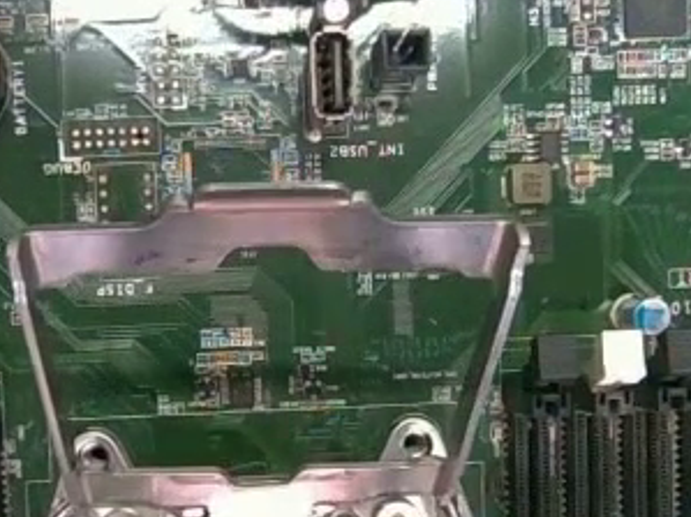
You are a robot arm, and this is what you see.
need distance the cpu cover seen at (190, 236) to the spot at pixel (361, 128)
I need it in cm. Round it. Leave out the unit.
3
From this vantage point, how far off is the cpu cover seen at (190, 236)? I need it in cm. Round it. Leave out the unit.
16
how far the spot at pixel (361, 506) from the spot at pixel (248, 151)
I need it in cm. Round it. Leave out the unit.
6
